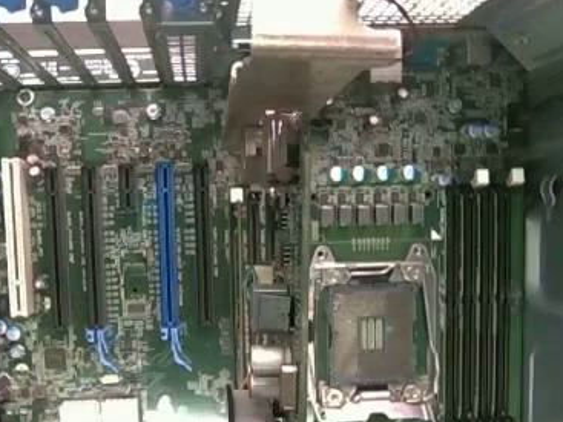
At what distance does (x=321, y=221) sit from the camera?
344 mm

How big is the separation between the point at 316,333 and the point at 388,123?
126 mm

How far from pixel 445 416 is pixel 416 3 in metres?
0.23

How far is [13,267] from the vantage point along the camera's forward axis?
31.3 centimetres

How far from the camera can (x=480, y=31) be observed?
32.8 cm

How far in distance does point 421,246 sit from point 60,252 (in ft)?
0.67

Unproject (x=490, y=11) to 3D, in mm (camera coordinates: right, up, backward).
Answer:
(95, 91, -297)

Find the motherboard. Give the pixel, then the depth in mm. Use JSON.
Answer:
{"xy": [120, 281], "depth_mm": 332}

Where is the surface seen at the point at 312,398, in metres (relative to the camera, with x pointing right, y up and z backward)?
(0.018, -0.108, -0.342)

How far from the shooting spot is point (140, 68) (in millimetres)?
301

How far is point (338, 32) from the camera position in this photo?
0.10m

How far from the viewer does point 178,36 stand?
247 mm

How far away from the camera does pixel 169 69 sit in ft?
0.99

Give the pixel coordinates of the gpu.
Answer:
[264, 336]

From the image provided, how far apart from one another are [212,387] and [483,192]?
18.9 centimetres

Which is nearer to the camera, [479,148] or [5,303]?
[5,303]

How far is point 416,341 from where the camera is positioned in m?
0.35

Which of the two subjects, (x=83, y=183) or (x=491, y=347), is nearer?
(x=83, y=183)

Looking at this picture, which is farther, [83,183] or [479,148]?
[479,148]
